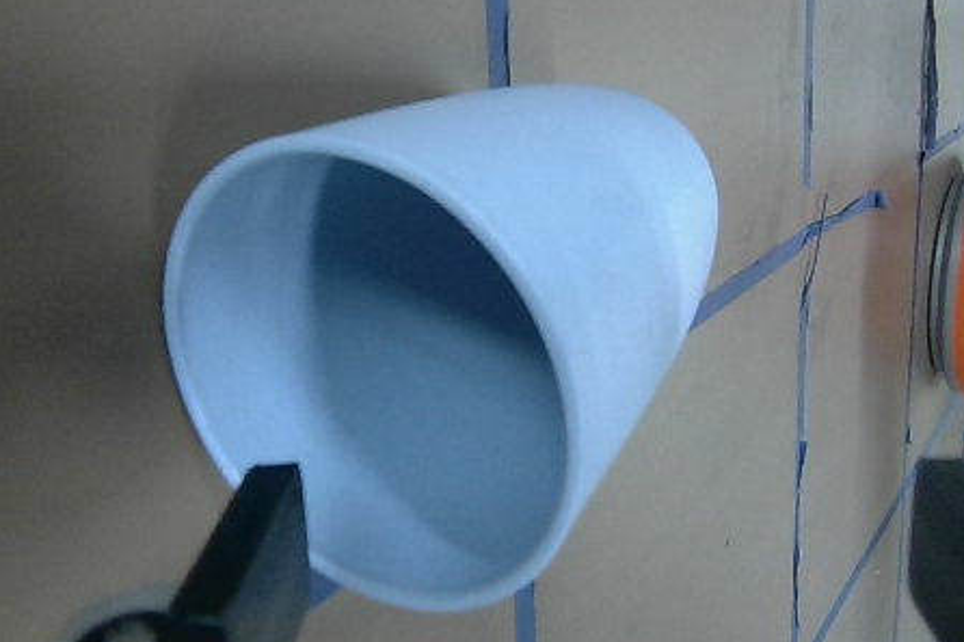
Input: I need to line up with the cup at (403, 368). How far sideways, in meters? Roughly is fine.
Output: left by 0.04
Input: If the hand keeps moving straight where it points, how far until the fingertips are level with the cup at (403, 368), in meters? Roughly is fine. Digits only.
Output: 0.05
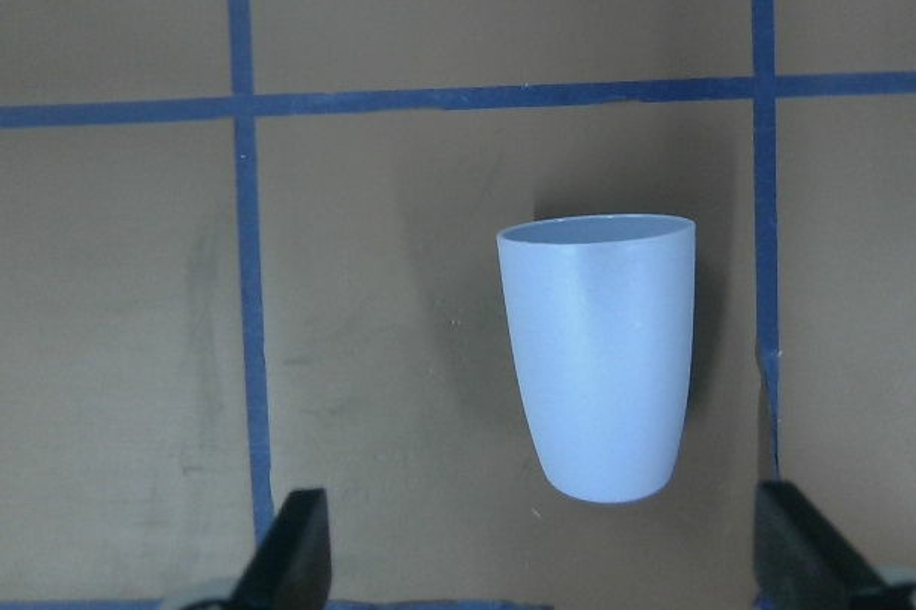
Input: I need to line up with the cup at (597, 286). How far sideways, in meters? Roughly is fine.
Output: right by 0.03
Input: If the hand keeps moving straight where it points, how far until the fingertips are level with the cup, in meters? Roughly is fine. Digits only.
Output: 0.10
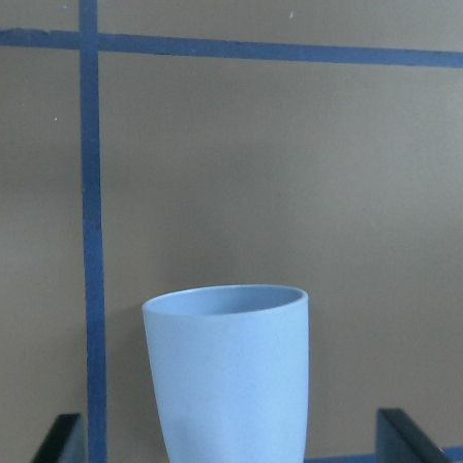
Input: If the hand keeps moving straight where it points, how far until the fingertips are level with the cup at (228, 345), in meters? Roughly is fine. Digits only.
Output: 0.04
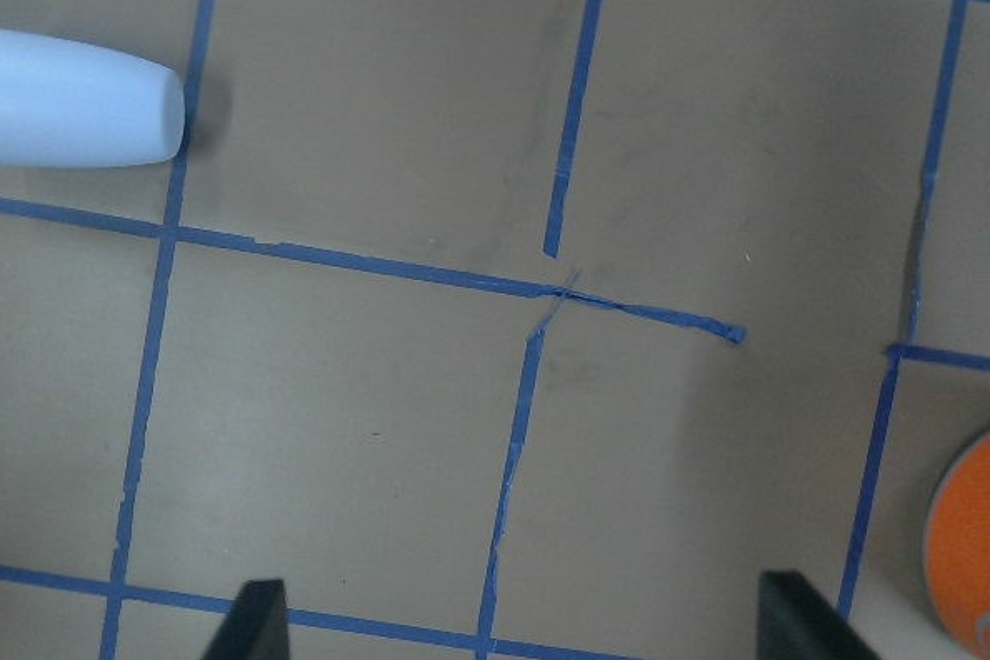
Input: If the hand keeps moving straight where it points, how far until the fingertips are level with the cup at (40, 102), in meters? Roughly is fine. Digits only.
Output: 0.28
